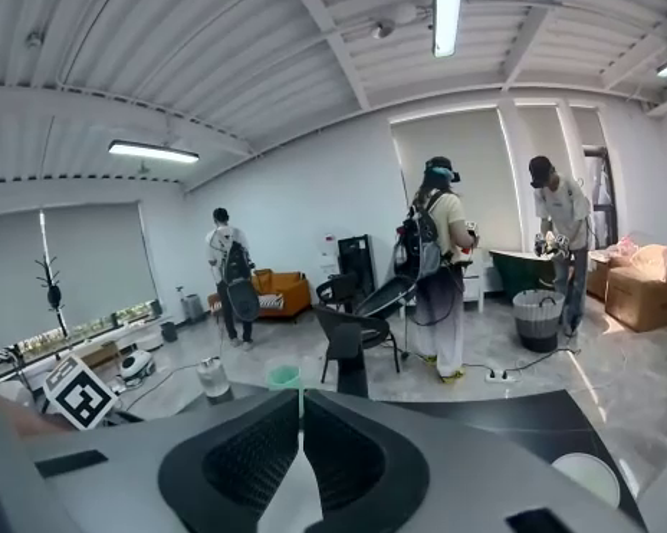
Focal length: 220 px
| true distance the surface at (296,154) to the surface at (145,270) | 3.21m |
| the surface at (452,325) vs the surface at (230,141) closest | the surface at (452,325) |
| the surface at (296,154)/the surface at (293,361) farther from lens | the surface at (296,154) |
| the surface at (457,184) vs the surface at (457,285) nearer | the surface at (457,285) |
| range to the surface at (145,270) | 2.96m |
